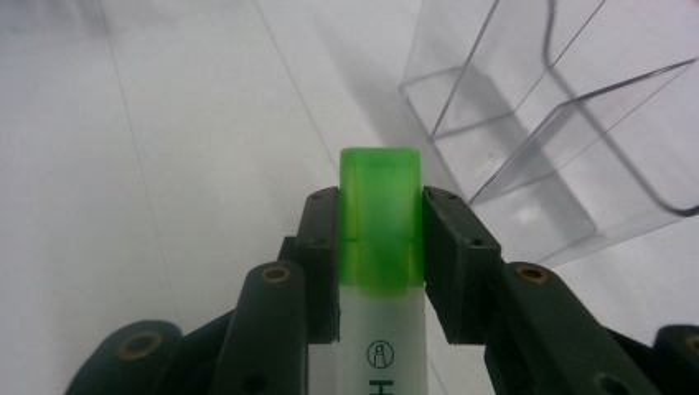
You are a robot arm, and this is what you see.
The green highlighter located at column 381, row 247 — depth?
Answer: 8.1 centimeters.
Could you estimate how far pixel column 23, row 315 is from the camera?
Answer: 15.0 centimeters.
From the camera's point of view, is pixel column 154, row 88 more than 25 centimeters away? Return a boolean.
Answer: False
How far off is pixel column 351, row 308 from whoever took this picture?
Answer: 7.9 centimeters.
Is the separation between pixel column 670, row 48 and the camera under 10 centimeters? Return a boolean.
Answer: False
